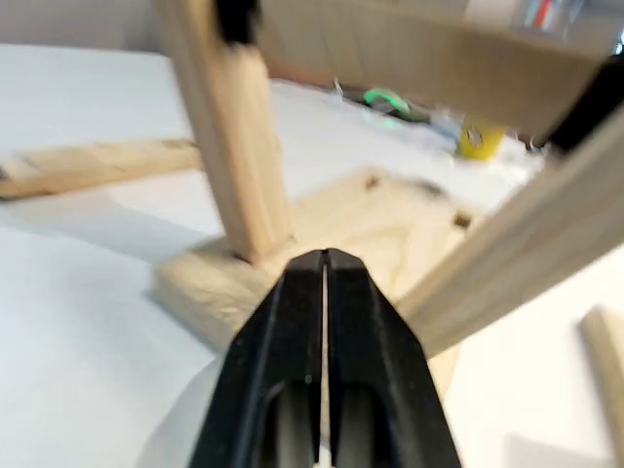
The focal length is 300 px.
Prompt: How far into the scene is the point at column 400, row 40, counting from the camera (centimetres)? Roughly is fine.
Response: 7 centimetres

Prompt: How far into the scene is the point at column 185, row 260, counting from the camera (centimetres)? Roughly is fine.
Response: 15 centimetres

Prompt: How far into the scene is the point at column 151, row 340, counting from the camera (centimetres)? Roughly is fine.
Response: 12 centimetres

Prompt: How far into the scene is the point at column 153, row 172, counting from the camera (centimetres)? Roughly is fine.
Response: 24 centimetres

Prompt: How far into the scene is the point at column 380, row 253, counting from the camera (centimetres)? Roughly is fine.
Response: 18 centimetres

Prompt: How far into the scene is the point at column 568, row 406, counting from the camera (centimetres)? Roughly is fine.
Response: 14 centimetres

